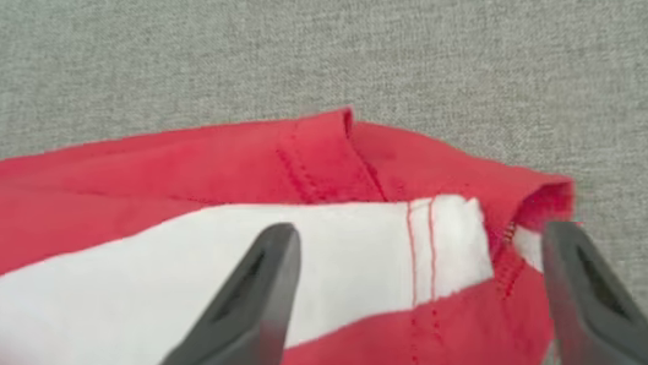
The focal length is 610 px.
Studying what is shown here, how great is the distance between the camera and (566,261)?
3.62 inches

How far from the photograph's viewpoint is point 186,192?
162mm

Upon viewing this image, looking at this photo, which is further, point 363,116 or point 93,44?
point 93,44

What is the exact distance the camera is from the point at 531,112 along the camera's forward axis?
0.166 m

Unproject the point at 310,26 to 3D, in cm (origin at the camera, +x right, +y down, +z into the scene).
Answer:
(-0.4, -4.9, 19.5)

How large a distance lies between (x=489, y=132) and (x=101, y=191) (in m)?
0.109

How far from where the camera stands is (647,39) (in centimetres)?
16.0

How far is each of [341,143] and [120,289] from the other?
62 millimetres

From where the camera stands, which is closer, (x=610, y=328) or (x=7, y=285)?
(x=610, y=328)

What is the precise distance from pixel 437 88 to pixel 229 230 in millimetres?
75

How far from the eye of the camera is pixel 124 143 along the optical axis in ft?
0.647

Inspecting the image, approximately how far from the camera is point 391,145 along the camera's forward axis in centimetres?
14.9

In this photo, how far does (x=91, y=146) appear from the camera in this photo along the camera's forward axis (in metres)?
0.203

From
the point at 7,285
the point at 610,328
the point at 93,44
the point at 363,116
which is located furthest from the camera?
the point at 93,44

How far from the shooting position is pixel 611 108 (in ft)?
0.522

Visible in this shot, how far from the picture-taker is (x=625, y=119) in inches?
6.20

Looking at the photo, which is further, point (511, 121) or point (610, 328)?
point (511, 121)

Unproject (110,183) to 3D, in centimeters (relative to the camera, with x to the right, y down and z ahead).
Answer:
(-5.8, 0.0, 17.4)

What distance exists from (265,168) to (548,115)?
3.12 inches

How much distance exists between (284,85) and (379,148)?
0.056 m

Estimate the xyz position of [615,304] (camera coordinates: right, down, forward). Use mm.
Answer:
(43, 18, 85)

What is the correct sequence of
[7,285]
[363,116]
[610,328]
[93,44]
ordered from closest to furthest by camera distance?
[610,328] → [7,285] → [363,116] → [93,44]

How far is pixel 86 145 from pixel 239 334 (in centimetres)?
14.1
